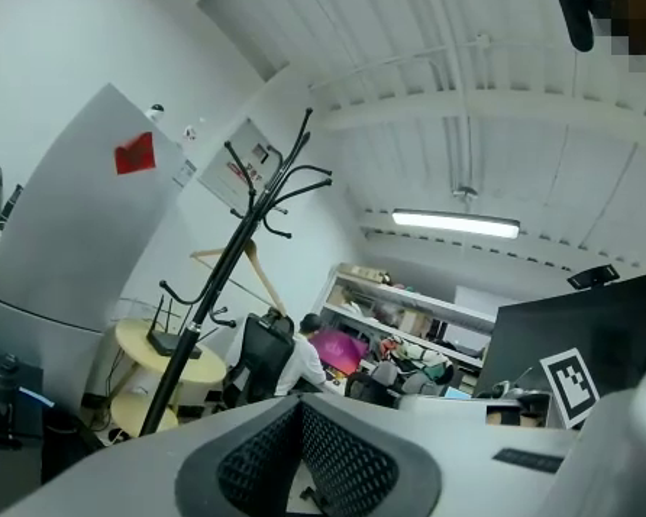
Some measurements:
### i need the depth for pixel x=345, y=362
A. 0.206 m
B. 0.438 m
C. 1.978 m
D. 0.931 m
C.

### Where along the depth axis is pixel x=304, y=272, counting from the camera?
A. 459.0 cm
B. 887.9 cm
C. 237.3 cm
C.

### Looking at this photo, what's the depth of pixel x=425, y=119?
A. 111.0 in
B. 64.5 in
B.

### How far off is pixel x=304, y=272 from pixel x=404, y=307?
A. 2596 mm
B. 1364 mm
B.

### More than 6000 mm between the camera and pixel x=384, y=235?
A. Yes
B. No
B.

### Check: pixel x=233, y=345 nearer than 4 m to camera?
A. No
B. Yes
B.

